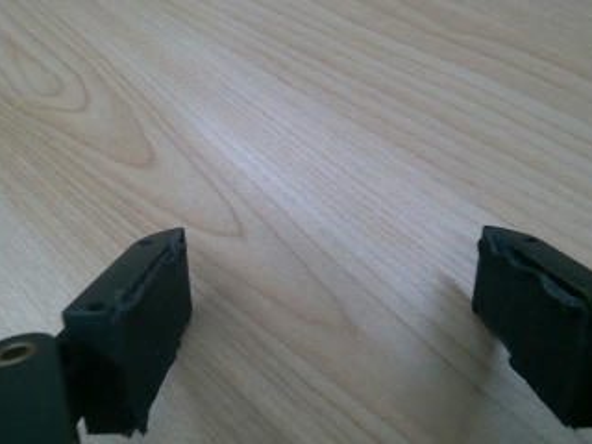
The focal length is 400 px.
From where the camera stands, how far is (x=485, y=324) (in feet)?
0.347

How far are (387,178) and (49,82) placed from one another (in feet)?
0.418

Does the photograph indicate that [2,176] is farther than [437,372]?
Yes

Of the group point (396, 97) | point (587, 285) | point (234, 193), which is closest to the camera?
point (587, 285)

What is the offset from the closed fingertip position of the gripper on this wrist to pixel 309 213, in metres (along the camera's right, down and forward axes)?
(-0.005, -0.009, 0.010)

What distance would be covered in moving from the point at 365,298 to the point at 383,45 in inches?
4.14

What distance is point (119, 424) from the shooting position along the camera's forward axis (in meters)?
0.064

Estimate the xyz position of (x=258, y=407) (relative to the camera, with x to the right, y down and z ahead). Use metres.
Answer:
(-0.009, 0.045, 0.096)

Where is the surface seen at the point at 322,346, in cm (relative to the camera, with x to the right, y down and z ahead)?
(0.7, 3.2, 10.3)

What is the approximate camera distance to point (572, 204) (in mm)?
125

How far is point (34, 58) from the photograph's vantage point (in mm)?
154

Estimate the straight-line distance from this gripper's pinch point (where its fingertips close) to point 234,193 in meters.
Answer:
0.035

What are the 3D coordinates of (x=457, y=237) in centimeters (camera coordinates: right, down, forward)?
(4.8, 0.5, 11.9)

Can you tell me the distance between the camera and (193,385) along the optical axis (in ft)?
0.323

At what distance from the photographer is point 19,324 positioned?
4.14 inches

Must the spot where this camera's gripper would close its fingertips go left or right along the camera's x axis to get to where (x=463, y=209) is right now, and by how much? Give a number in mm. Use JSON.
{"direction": "right", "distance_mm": 42}

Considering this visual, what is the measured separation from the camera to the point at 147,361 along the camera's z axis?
68mm

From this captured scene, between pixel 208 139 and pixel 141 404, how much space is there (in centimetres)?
9.0

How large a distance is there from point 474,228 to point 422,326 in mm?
36

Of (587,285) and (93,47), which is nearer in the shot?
(587,285)

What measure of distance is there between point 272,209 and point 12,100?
0.104 metres

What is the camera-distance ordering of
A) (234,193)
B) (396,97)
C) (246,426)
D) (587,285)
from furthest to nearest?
(396,97) > (234,193) > (246,426) > (587,285)

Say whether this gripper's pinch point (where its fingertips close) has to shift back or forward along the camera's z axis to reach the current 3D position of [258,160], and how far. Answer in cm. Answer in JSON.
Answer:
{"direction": "forward", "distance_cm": 1.9}

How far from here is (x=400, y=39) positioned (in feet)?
0.528

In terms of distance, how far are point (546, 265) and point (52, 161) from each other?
0.458 ft

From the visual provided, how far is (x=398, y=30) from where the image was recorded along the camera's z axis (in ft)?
0.537

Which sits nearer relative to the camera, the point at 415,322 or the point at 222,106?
the point at 415,322
